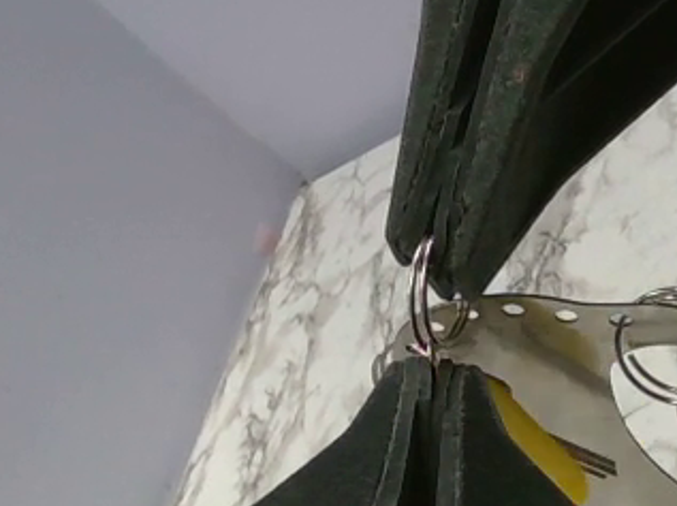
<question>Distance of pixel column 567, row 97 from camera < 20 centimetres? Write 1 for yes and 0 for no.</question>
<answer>1</answer>
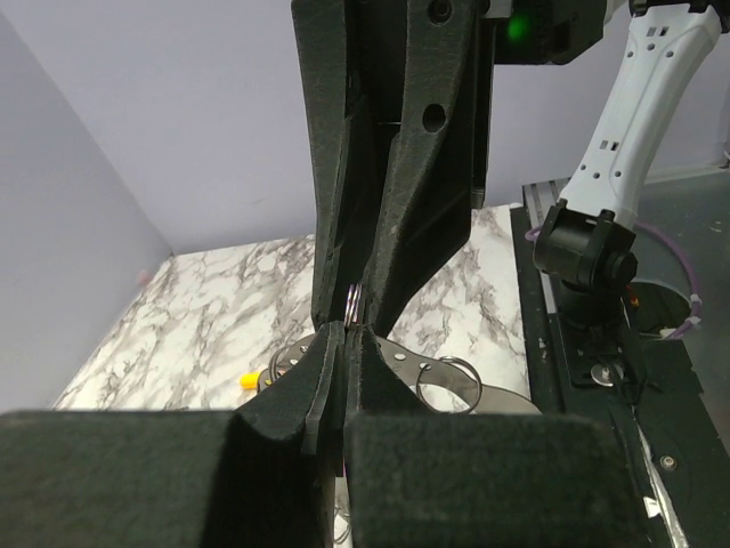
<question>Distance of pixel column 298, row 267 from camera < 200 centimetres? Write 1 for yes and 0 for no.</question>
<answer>1</answer>
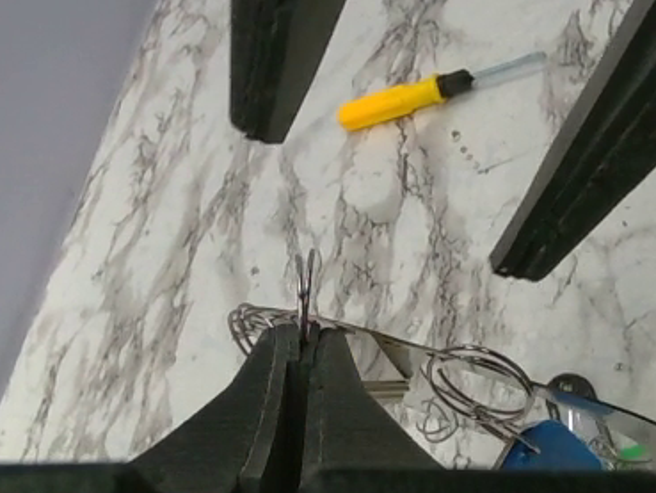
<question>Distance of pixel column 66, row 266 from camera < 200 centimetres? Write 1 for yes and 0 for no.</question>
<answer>1</answer>
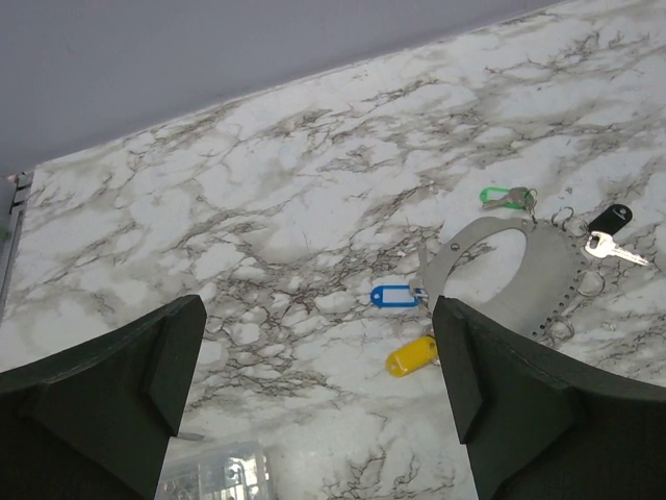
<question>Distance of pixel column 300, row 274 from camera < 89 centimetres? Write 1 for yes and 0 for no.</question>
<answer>1</answer>
